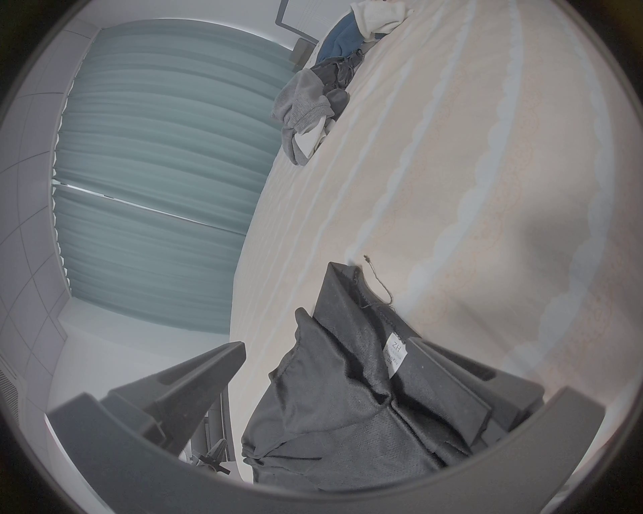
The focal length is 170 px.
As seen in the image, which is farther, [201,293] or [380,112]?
[201,293]

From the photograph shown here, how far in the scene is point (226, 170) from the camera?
1.269 metres

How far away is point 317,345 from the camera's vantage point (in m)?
0.180

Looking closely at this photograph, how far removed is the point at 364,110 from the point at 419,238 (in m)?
0.240

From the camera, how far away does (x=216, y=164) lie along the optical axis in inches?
47.66

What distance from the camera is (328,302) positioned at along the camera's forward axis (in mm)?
175

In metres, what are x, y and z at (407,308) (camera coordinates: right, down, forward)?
(0.061, 0.037, 0.113)

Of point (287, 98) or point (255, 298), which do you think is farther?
point (255, 298)

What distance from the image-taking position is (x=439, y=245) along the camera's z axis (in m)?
0.103

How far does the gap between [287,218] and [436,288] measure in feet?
1.182

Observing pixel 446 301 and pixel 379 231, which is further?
pixel 379 231

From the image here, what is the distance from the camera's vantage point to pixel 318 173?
303 millimetres

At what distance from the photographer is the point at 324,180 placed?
27.7cm

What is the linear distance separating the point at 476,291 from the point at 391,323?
6.2 cm

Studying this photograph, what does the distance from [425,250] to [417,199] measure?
0.044 meters

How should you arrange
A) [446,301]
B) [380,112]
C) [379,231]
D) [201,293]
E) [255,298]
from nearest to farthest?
[446,301] < [379,231] < [380,112] < [255,298] < [201,293]

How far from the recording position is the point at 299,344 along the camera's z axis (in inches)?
8.54

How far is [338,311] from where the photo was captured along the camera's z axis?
15.9cm

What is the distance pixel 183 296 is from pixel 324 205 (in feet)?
7.305

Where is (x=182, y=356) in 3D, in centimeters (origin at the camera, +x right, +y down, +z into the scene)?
(-174.1, 125.3, 161.3)

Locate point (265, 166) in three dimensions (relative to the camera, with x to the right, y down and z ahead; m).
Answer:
(-0.482, -0.782, 1.368)

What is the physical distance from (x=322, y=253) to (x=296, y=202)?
0.615 feet

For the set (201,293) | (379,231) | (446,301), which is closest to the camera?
(446,301)
